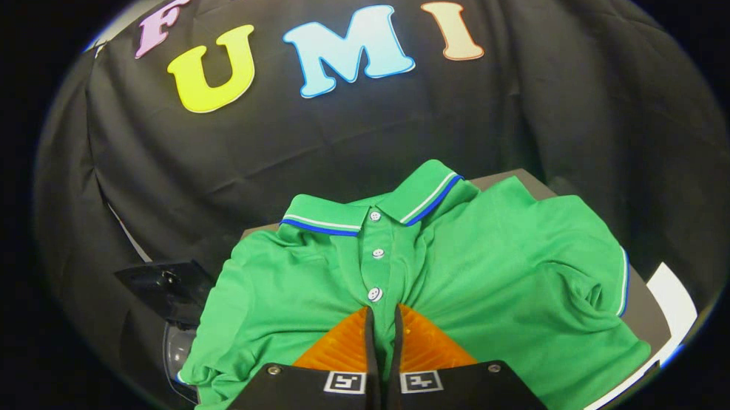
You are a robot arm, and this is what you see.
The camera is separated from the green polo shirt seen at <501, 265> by 15 centimetres.
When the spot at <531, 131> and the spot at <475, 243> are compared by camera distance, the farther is the spot at <531, 131>.
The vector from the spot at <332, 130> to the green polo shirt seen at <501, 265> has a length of 66 centimetres.
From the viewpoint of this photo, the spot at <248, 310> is 16 centimetres away.
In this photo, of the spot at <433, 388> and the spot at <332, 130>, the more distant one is the spot at <332, 130>.
